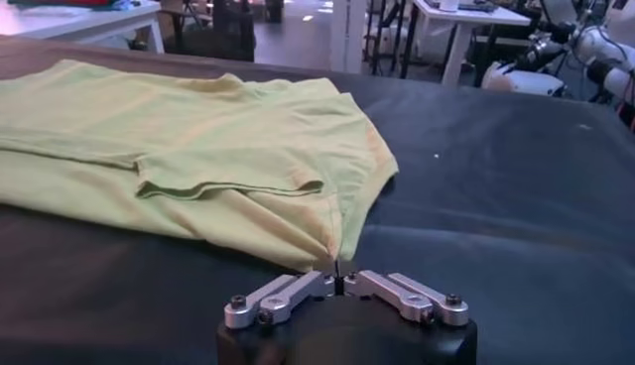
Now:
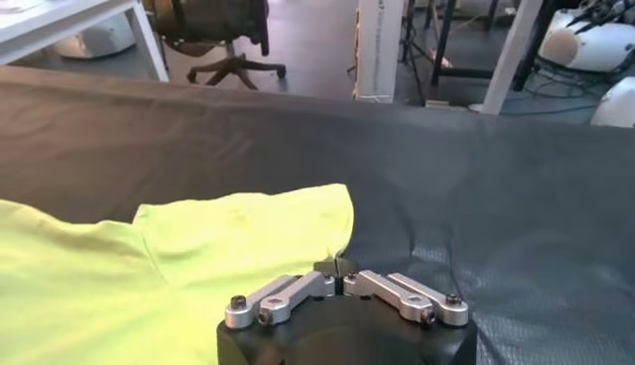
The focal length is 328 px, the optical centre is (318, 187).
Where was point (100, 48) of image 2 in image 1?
hidden
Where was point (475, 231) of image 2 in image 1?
[382, 116]
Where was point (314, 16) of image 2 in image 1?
[293, 55]
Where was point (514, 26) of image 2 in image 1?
[449, 59]
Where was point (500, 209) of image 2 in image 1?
[397, 111]
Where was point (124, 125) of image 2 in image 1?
[174, 73]
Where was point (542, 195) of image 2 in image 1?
[421, 108]
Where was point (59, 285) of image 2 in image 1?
[157, 125]
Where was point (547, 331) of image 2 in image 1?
[408, 144]
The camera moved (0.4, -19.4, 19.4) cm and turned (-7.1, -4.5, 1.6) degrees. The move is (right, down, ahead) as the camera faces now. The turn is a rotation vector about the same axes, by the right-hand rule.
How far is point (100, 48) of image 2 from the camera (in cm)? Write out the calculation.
Match in image 1: hidden, so can't triangulate
Estimated depth ≈ 229.5 cm
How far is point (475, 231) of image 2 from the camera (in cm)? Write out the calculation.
Match in image 1: (382, 116)
Lens distortion: small
Corrected for the turn = (382, 116) rotated by (7.1, 4.5, -1.6) degrees = (409, 68)
Shift in y = 68 - 231 = -163 px
Pixels from centre = 68 - 187 = -119 px
Depth = (focal length × move down - pixels from centre × move ahead) / shift = (328 × (-19.4) - (-119) × 19.4) / (-163) = (-6363.2 - (-2308.6)) / (-163) = -4054.6 / (-163) = 24.9 cm
